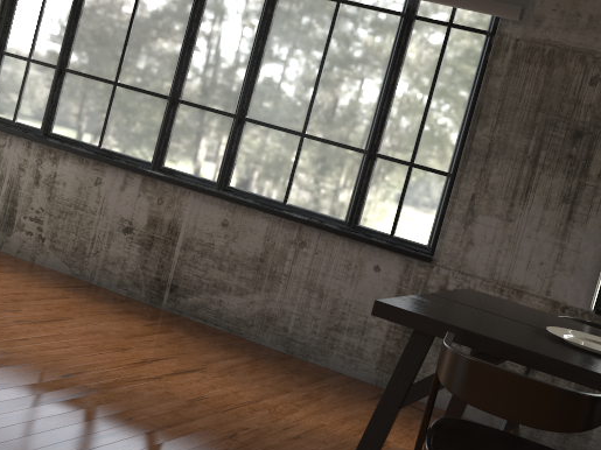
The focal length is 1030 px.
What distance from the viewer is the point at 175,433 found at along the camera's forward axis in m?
5.21

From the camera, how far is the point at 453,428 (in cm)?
425

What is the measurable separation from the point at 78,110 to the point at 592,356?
5389 millimetres

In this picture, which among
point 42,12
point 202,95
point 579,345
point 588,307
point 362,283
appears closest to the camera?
point 579,345

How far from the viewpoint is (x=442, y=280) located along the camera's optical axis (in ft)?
23.7

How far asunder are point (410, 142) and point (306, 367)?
1783mm

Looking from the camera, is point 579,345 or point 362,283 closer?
point 579,345

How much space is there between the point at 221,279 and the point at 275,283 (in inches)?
18.2

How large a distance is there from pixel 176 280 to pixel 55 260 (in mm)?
1140

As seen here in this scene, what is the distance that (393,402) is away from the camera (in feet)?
14.6

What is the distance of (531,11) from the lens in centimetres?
702

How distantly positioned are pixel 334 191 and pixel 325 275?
631 mm

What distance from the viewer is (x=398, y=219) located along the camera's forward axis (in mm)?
7470

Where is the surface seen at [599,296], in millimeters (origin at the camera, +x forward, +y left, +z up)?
(6871, -2012, -484)

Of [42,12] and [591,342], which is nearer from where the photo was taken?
[591,342]

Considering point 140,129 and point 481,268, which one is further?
point 140,129

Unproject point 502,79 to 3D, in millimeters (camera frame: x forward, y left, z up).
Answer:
(7087, -1397, 1006)

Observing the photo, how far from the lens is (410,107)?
24.5ft

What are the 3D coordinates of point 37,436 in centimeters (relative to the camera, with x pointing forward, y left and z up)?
(467, 116, -94)

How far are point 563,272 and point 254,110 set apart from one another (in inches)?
105

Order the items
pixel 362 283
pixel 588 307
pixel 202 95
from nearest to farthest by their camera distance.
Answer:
pixel 588 307 < pixel 362 283 < pixel 202 95

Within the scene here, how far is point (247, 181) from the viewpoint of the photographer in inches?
314

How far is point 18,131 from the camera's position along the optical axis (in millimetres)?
8729
